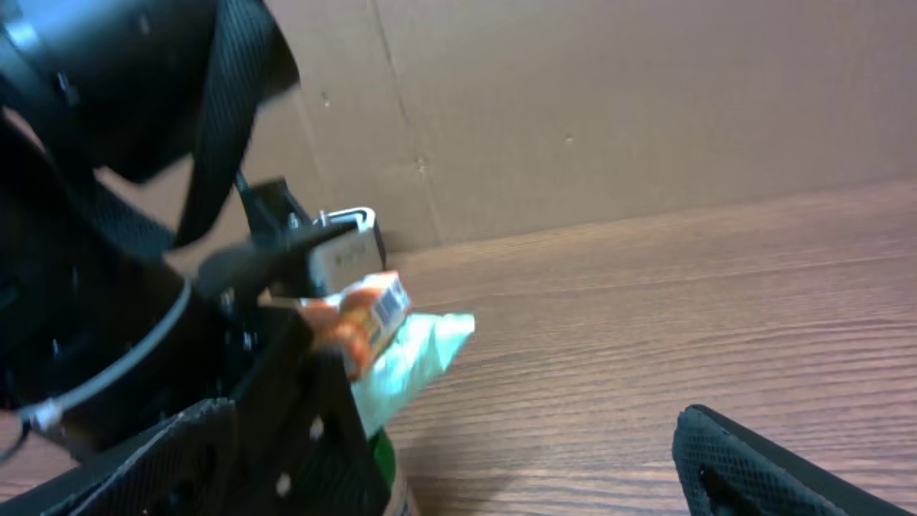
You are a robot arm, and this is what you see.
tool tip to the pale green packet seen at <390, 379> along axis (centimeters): 9.1
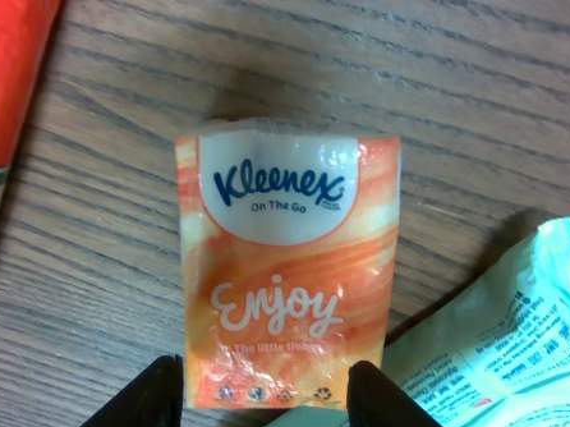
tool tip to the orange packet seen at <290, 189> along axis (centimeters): 1.0
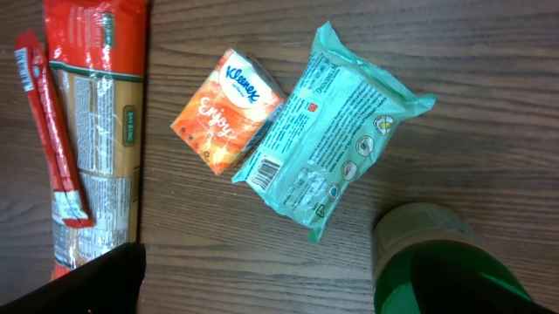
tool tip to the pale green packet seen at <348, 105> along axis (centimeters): 9.7
